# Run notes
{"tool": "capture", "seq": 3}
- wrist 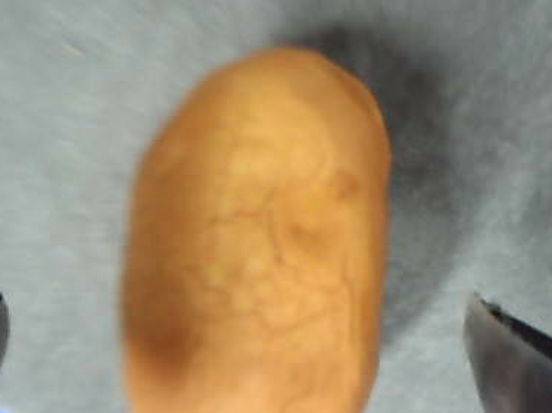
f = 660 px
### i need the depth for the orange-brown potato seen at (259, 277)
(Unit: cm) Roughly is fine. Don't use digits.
twelve centimetres

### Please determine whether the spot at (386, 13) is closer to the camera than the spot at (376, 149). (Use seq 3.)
no

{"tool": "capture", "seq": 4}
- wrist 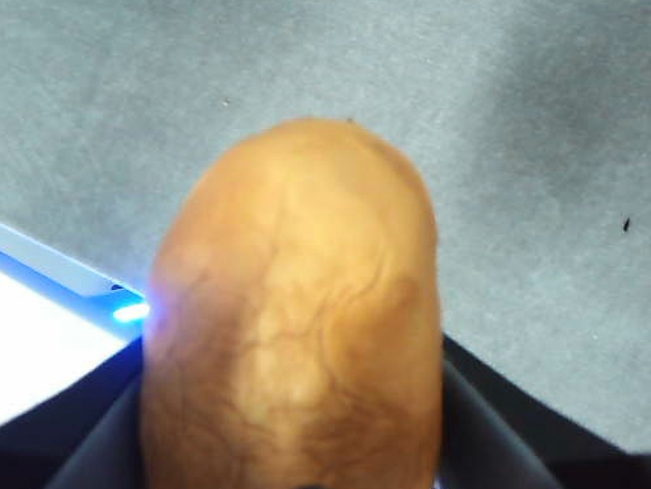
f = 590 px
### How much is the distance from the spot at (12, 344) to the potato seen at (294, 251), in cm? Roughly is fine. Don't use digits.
thirty centimetres

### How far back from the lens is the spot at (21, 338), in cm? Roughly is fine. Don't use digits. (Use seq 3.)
nineteen centimetres

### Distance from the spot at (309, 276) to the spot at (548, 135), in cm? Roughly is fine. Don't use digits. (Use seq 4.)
twenty-one centimetres

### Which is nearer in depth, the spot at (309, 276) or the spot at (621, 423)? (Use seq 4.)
the spot at (309, 276)

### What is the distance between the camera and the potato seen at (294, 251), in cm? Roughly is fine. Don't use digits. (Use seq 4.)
nine centimetres

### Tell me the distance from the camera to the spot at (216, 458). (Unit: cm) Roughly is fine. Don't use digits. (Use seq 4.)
nine centimetres

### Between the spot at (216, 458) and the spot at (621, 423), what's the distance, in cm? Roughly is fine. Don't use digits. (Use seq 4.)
twenty-four centimetres

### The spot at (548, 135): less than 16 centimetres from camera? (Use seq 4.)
no

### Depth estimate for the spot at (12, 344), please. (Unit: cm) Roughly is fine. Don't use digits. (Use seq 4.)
thirty-three centimetres

